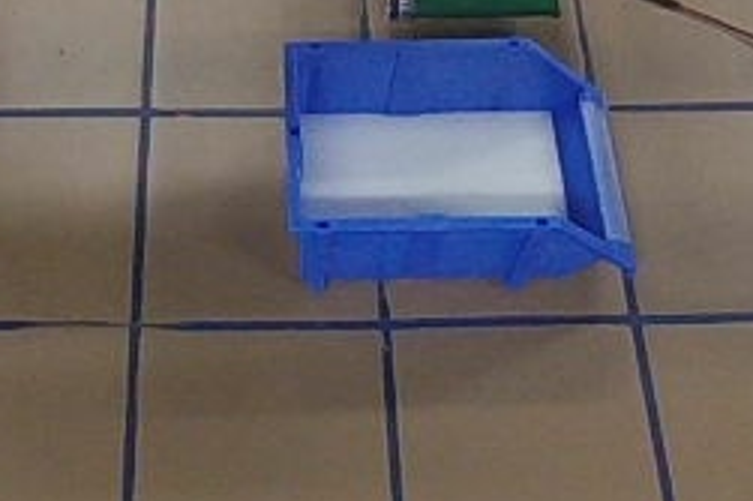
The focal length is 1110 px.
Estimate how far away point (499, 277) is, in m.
1.073
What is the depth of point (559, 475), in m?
0.989
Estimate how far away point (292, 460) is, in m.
0.999
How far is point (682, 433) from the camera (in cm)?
100.3
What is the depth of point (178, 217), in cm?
112.0
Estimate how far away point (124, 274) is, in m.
1.086
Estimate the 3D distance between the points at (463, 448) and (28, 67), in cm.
60.8
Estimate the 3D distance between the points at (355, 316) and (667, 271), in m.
0.311
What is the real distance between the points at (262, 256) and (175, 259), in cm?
8.6
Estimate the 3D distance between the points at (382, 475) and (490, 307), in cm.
19.6
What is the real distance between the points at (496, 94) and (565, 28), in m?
0.167
